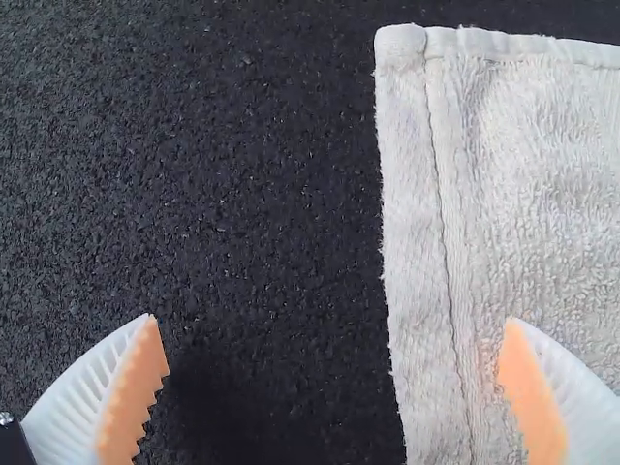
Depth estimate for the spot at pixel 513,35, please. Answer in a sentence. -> Its depth is about 5.4 in.
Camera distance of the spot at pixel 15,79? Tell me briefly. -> Looks like 5.5 in.
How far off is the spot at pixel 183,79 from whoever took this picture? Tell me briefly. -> Maybe 5.3 in.
